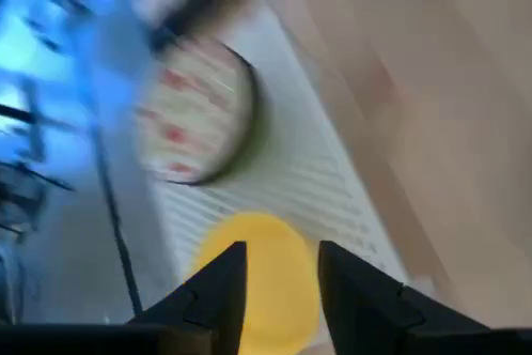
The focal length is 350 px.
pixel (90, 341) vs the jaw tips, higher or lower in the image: Lower.
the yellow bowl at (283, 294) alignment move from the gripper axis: 12 mm right / 107 mm down.
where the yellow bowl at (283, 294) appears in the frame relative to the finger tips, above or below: Below.
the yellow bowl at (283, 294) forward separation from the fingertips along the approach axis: 128 mm.
